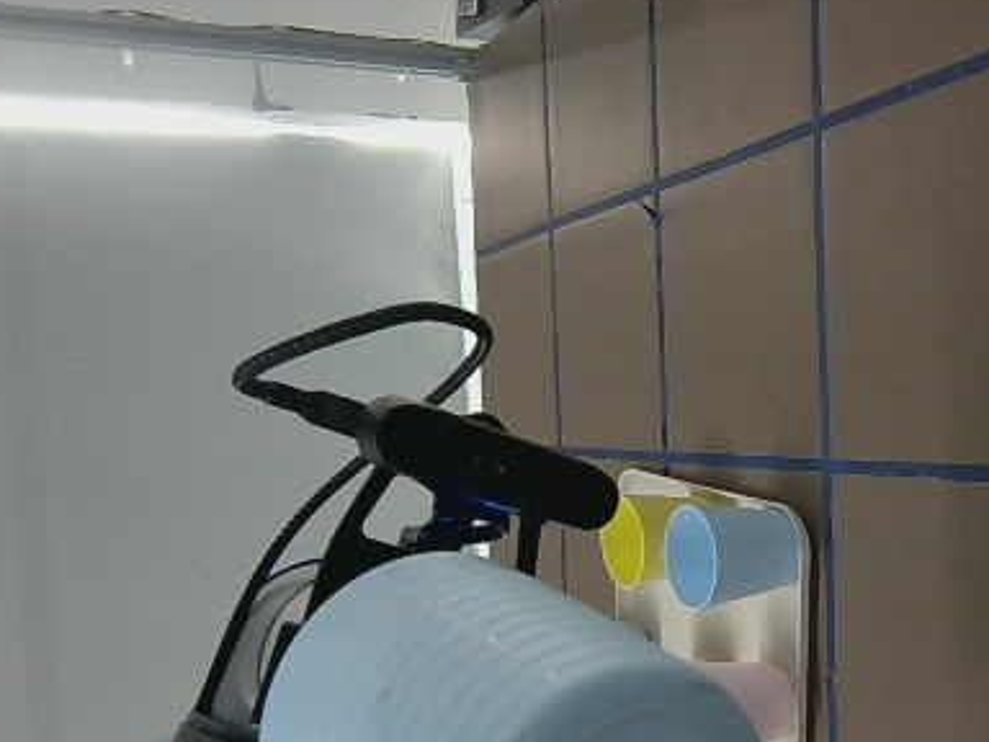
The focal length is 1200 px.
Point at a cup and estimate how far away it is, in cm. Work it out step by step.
Location: (722, 552)
Opposite edges: (665, 557), (799, 557)
Span in pixels = 799 − 665 = 134 px
Actual span ≈ 9.9 cm
Depth = focal length × actual span ÷ span in pixels = 1200 × 9.9 ÷ 134 = 88.7 cm
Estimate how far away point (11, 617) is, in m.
1.637
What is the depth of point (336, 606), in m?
0.292
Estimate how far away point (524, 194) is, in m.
1.323
